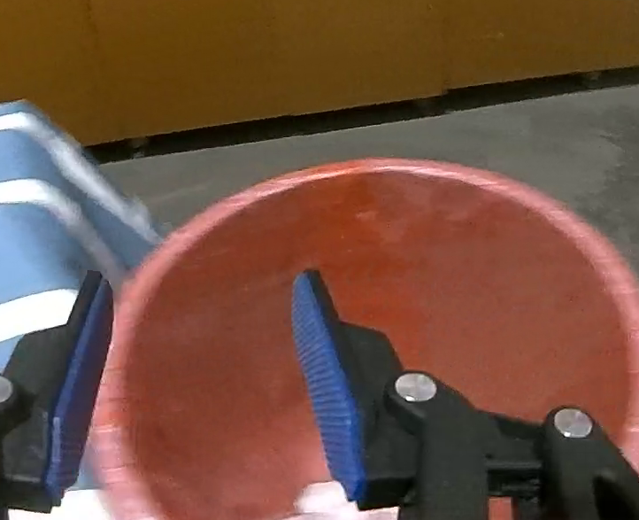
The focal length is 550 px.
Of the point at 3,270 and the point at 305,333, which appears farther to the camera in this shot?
the point at 3,270

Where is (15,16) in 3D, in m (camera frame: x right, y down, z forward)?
(-0.634, -0.504, 0.931)

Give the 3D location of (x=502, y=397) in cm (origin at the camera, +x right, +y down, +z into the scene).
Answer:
(13.5, 10.3, 37.5)

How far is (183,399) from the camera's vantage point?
0.31 metres

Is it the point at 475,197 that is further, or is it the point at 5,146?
the point at 5,146

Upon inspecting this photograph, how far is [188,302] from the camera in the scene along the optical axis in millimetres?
319

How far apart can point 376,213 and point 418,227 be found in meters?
0.03

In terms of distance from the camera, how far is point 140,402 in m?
0.26

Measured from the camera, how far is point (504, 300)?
0.35 meters

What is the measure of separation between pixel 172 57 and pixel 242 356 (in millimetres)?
883

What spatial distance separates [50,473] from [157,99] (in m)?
1.18

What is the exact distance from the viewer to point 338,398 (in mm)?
88

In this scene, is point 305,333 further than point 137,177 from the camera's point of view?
No

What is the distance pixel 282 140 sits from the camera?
1252 mm

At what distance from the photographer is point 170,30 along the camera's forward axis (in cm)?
102.0

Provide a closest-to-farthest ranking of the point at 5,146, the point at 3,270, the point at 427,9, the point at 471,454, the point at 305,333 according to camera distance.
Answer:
the point at 471,454
the point at 305,333
the point at 3,270
the point at 5,146
the point at 427,9

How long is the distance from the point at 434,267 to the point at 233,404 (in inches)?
6.56

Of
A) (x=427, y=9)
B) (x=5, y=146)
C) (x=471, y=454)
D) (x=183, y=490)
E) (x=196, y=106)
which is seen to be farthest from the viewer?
(x=196, y=106)

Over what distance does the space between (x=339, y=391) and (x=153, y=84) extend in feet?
3.79

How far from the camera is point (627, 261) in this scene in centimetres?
89.7

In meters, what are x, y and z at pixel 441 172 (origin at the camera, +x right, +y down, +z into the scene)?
(0.079, -0.053, 0.340)

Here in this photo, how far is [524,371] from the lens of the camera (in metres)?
0.35

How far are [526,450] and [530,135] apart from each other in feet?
4.01
